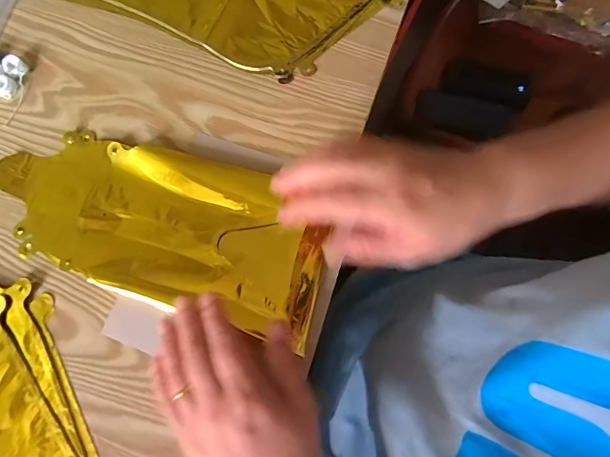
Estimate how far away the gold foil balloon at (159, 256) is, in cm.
35.0
